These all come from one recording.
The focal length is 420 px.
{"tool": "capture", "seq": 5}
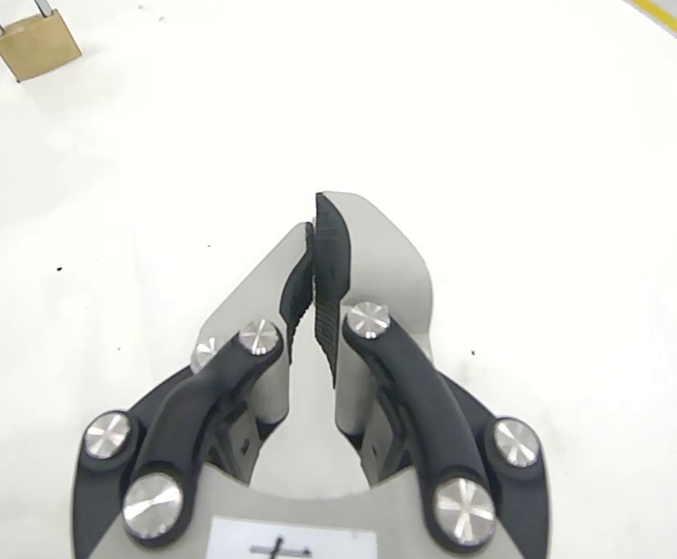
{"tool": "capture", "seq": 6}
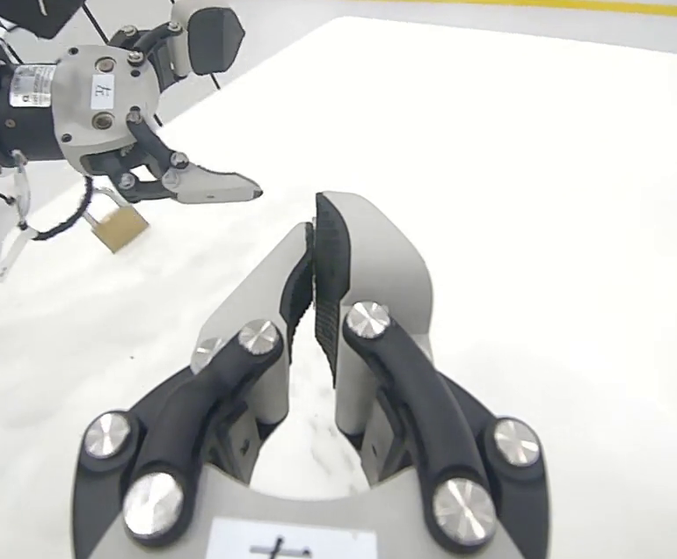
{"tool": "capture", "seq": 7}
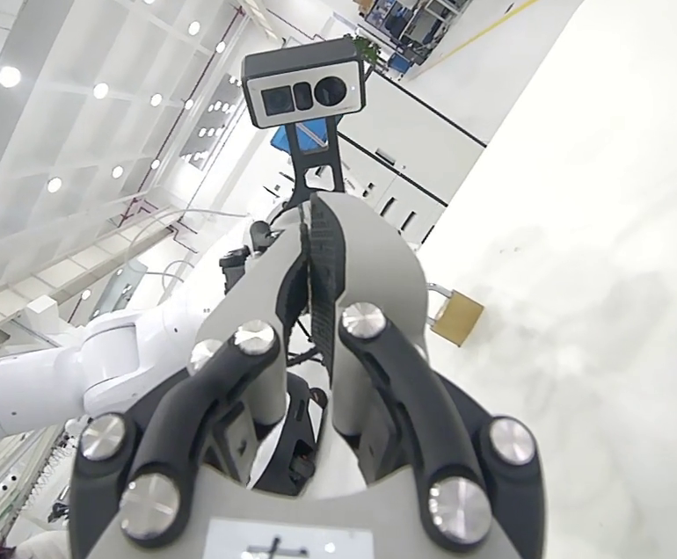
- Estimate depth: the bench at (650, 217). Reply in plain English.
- It's roughly 28.4 cm from the lens.
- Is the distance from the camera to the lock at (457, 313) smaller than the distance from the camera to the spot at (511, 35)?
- Yes
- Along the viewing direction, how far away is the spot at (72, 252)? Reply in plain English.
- Roughly 565.4 cm.
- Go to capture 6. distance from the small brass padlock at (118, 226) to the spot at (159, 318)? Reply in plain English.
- That's roughly 14.2 cm.
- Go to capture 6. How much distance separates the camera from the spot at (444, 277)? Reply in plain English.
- Roughly 24.8 cm from the viewpoint.
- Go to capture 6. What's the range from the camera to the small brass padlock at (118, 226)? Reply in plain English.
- It's about 39.3 cm away.
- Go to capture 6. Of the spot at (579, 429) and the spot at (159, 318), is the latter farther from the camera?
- Yes
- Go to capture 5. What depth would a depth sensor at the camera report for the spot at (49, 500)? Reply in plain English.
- The spot at (49, 500) sits about 16.0 cm away.
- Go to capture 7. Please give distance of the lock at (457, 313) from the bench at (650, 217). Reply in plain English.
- They're about 17.0 cm apart.
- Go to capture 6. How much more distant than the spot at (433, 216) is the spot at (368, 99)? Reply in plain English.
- Around 13.2 cm, I think.
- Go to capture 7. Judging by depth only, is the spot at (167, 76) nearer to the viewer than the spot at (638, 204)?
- No
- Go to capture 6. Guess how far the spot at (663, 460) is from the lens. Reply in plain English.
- About 16.6 cm.
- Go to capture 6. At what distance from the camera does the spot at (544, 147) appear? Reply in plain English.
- I'd say 28.7 cm.
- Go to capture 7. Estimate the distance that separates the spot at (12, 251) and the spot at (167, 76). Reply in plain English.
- 305.6 cm or so.
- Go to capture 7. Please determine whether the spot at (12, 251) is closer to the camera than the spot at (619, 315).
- No
